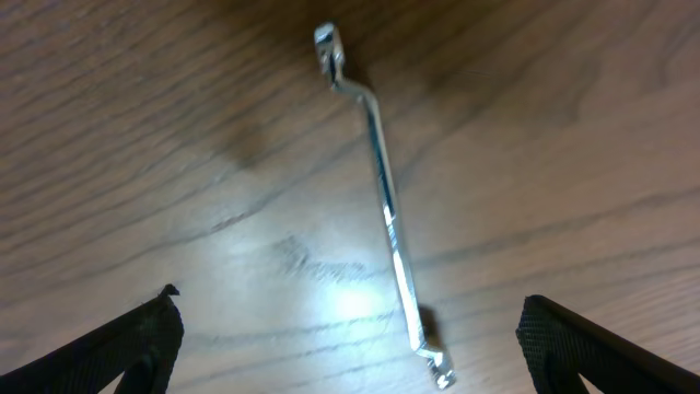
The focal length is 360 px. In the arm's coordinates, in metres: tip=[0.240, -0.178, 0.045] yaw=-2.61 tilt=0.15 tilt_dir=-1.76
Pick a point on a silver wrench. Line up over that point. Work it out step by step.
Silver wrench: at (329, 45)
Going straight down, the gripper lands at: (333, 235)
Error right in the picture ≈ -0.001 m
Error up in the picture ≈ 0.074 m
Picture right, in the arm's axes = (cos(yaw), sin(yaw)) = (cos(-2.61), sin(-2.61)) = (-0.862, -0.507)
Picture up, in the arm's axes = (-sin(yaw), cos(yaw)) = (0.507, -0.862)
Move = error right * picture right + error up * picture up = -0.001 * (-0.862, -0.507) + 0.074 * (0.507, -0.862) = (0.038, -0.063) m
Target = tip + move = (0.240, -0.178) + (0.038, -0.063) = (0.278, -0.241) m
Length of the move = sqrt(0.038^2 + (-0.063)^2) = 0.074 m
Lined up to begin with (within 0.02 m)? 0.074 >= 0.02, so no
